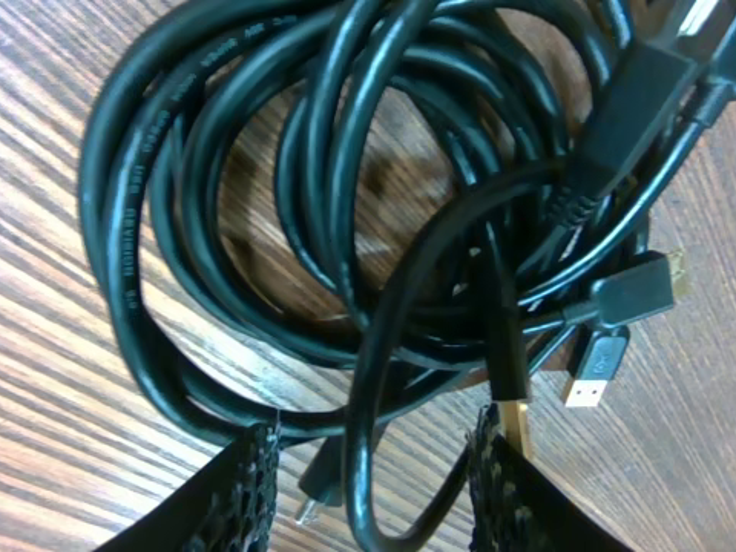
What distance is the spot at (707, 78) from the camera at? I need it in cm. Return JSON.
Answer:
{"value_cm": 10.1}
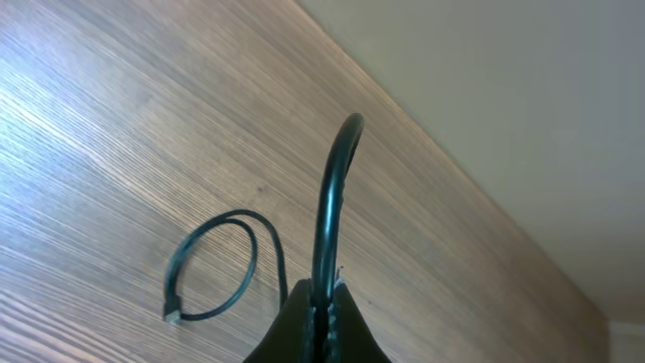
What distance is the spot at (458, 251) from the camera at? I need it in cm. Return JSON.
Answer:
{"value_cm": 58.9}
